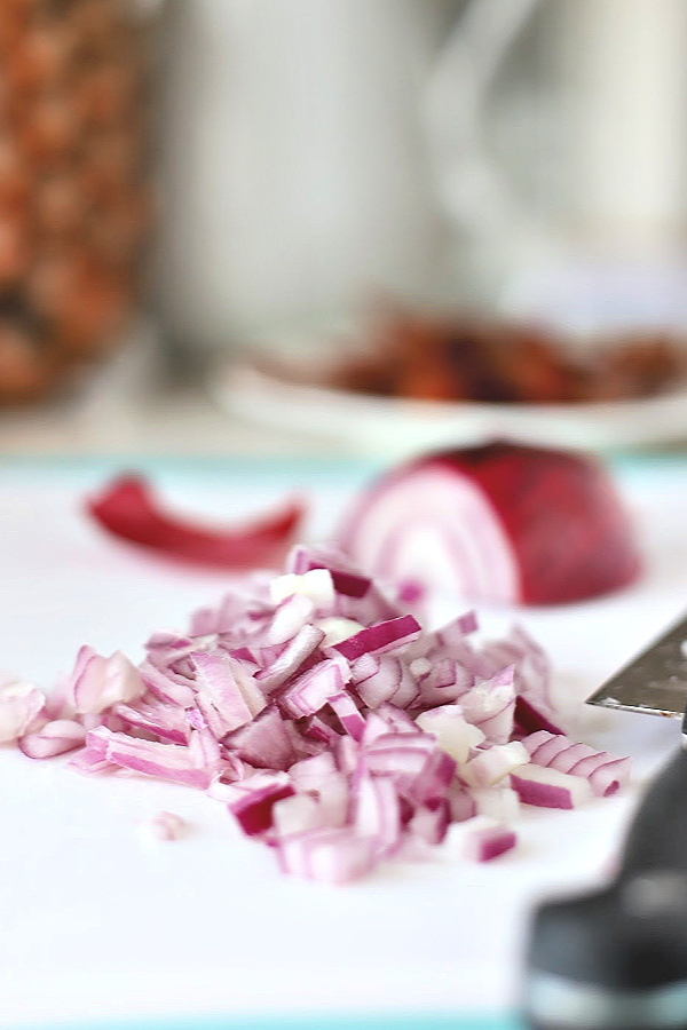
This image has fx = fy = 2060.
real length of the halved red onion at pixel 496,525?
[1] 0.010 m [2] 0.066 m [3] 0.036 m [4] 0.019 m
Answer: [2]
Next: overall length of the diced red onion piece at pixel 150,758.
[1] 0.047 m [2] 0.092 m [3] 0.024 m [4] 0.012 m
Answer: [3]
